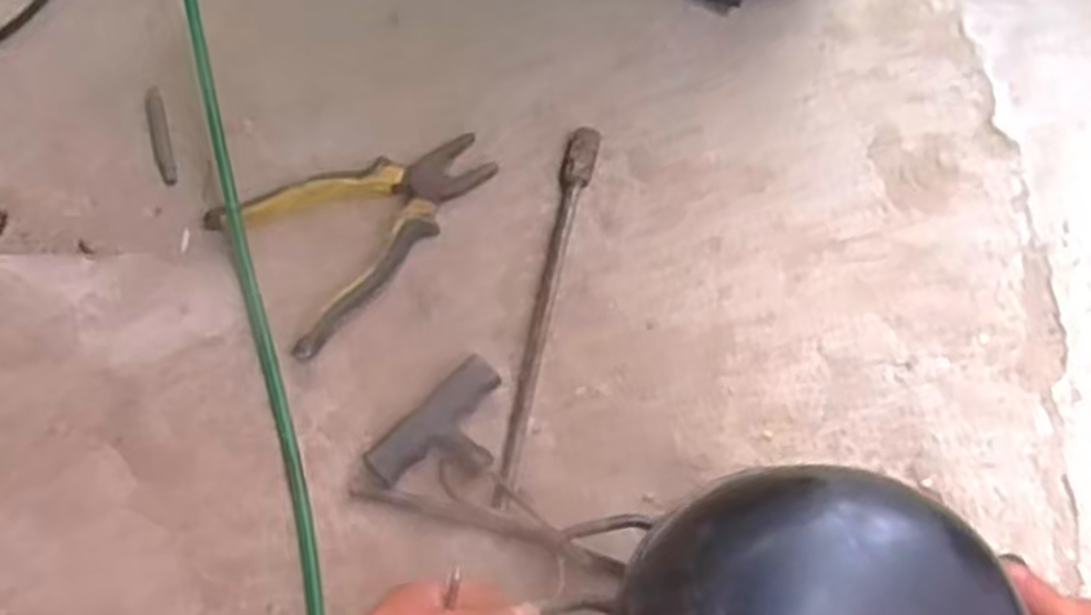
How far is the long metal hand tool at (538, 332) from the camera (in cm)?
63.9
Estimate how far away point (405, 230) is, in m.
0.635
